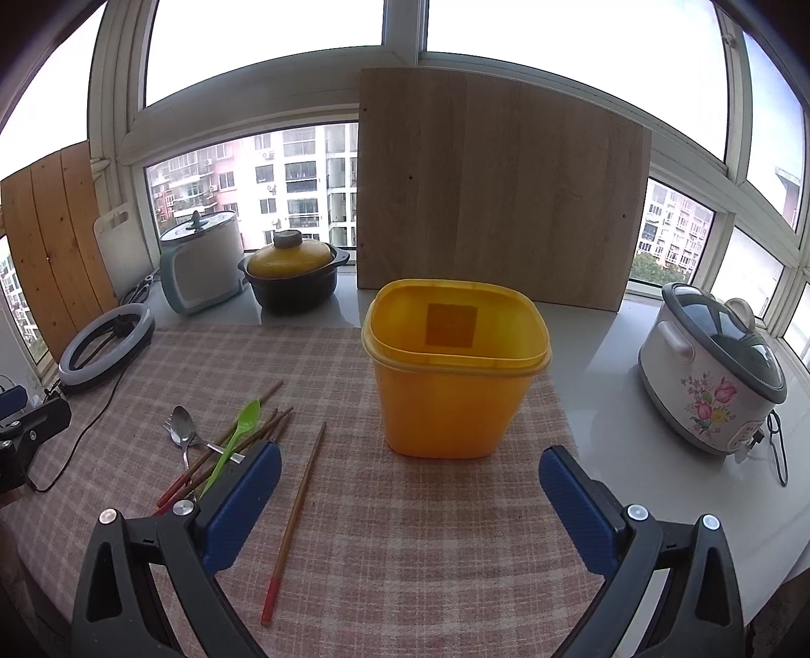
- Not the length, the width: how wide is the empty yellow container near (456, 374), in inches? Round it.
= 5
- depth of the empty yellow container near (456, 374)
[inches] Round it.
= 8
